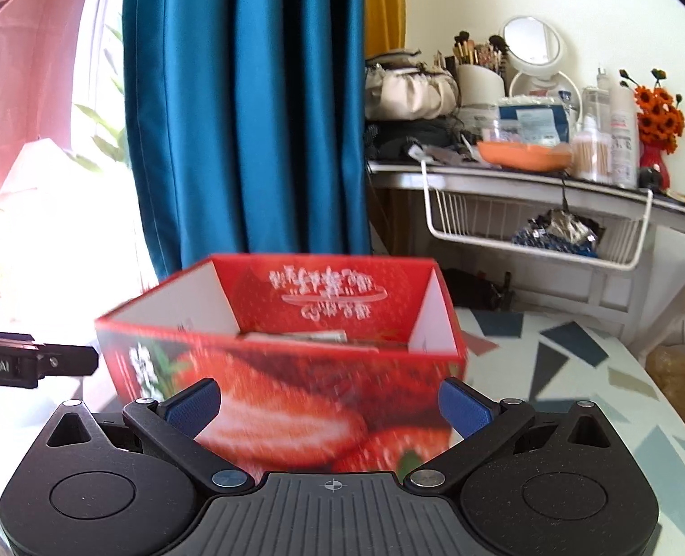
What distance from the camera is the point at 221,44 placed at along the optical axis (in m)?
0.419

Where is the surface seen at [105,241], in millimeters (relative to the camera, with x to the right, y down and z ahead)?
(-669, -115, 782)

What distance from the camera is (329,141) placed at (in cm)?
50.6

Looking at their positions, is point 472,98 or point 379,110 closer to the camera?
point 379,110

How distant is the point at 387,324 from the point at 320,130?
31.8 cm

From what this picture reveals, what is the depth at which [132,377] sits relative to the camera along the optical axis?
242 millimetres

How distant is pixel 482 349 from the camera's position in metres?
0.437

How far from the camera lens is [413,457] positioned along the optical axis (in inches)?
8.33

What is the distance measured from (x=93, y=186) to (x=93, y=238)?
0.485 ft

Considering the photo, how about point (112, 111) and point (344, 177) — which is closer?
point (344, 177)

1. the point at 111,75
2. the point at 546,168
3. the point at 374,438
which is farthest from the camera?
the point at 111,75

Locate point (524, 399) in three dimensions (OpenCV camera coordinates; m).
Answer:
(0.207, 0.133, 0.322)

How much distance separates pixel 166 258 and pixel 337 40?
55.4 centimetres

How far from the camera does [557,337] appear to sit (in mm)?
453

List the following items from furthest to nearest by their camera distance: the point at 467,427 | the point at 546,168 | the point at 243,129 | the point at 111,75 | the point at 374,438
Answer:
the point at 111,75 → the point at 243,129 → the point at 546,168 → the point at 374,438 → the point at 467,427

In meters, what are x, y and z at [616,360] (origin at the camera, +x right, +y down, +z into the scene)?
(0.411, 0.113, 0.367)

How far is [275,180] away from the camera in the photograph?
529 mm

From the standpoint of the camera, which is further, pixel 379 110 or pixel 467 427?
pixel 379 110

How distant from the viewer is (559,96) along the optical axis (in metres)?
0.637

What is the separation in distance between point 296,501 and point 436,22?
44.06 inches

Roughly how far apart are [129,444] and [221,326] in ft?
1.219

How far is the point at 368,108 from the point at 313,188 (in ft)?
0.577

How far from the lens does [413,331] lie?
416 mm
